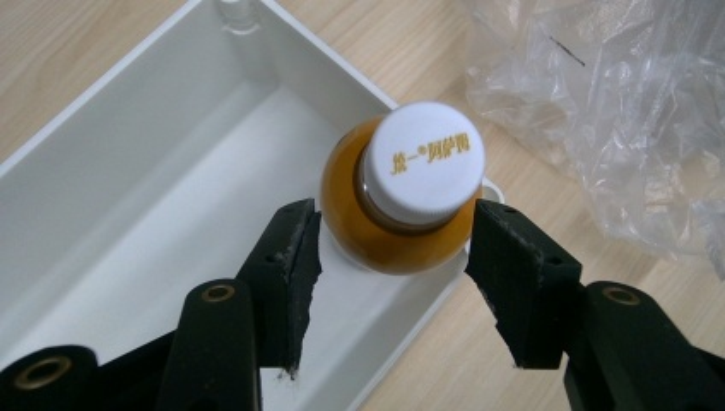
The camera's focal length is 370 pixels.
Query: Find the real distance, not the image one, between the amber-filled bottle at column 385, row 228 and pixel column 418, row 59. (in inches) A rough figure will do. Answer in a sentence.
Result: Going straight from the amber-filled bottle at column 385, row 228 to pixel column 418, row 59 covers 8 inches.
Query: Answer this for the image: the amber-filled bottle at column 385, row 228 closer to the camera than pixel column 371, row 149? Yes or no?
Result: no
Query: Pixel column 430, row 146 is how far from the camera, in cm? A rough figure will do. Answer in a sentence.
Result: The range from the camera to pixel column 430, row 146 is 9 centimeters.
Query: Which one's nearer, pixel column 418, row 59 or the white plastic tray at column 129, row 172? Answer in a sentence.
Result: In this photo, of pixel column 418, row 59 and the white plastic tray at column 129, row 172, the one closer to the camera is the white plastic tray at column 129, row 172.
